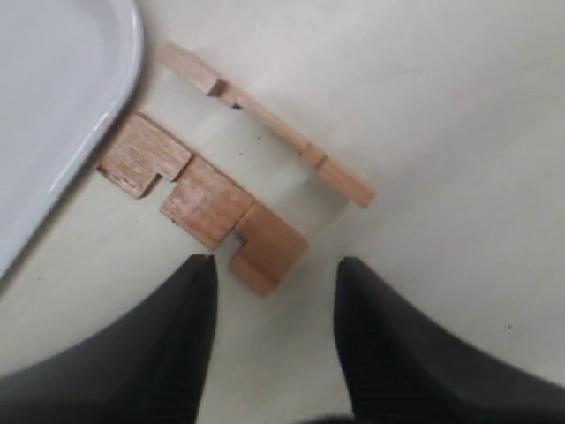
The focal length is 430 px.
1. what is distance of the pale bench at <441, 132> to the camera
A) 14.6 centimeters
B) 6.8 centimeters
A)
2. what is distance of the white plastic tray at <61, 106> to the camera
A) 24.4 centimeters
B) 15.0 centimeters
B)
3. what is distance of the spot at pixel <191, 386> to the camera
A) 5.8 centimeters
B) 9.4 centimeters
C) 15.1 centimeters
B)
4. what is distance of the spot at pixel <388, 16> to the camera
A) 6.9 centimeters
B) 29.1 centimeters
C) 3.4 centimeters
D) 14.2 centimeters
D)
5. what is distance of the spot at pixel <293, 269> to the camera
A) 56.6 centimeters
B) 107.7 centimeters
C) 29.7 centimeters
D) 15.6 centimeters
D)
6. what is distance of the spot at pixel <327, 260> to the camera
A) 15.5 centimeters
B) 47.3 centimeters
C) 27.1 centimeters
A)
